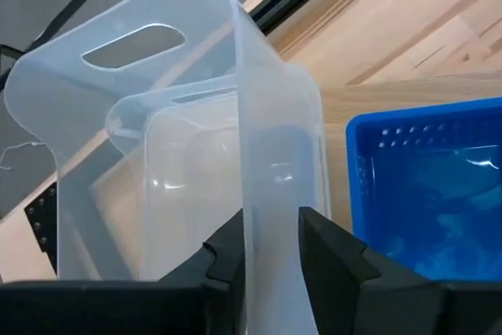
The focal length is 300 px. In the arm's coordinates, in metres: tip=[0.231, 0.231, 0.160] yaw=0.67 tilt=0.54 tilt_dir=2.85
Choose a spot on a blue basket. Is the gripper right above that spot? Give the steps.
Blue basket: pixel (447, 164)
Going straight down, the gripper lands at: (320, 208)
Offset right in the picture ≈ 0.086 m
Offset up in the picture ≈ 0.031 m
Picture right, in the arm's axes = (cos(yaw), sin(yaw)) = (cos(0.67), sin(0.67)) = (0.784, 0.621)
Picture up, in the arm's axes = (-sin(yaw), cos(yaw)) = (-0.621, 0.784)
Move = offset right × picture right + offset up × picture up = 0.086 × (0.784, 0.621) + 0.031 × (-0.621, 0.784) = (0.048, 0.078) m
Goal = tip + move = (0.231, 0.231) + (0.048, 0.078) = (0.279, 0.309) m
Length of the move = √(0.048² + 0.078²) = 0.092 m
Lined up (within 0.02 m)? 0.092 ≥ 0.02, so no
